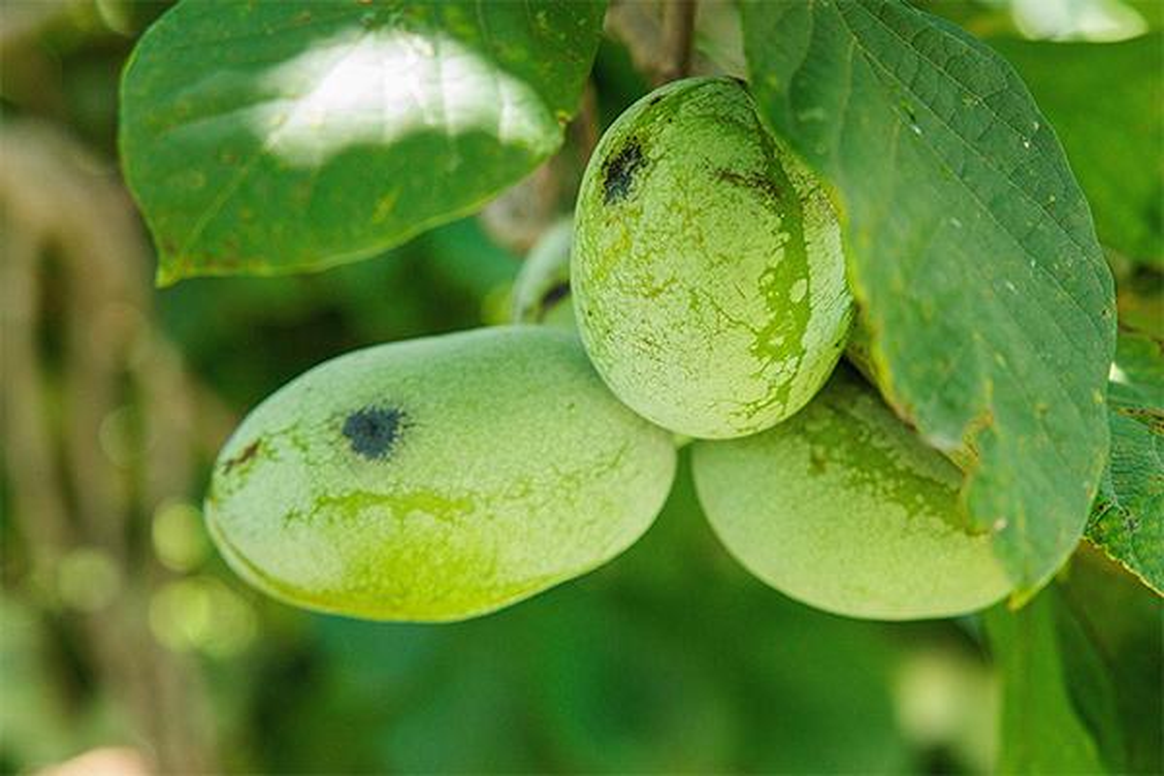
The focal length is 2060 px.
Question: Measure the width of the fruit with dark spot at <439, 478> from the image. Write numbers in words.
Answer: Six centimetres

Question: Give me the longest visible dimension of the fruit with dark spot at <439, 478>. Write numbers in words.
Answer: Ten centimetres

